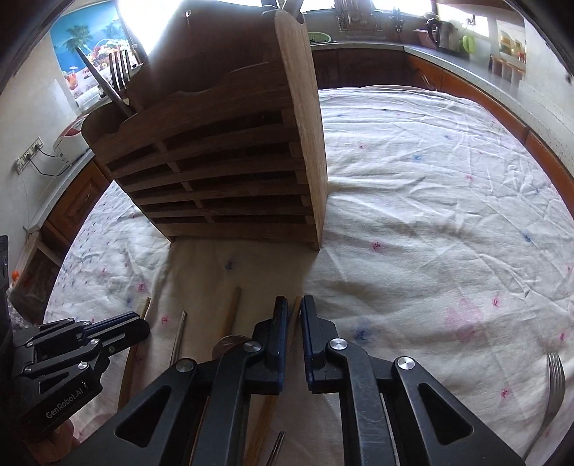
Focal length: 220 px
[INFO] 3D distance between point [269, 283] and point [289, 234]: 34 millimeters
[INFO] more distant: point [270, 381] or point [389, 174]: Point [389, 174]
[INFO] depth of point [289, 234]: 143 millimeters
[INFO] camera depth of point [364, 196]: 167 millimeters
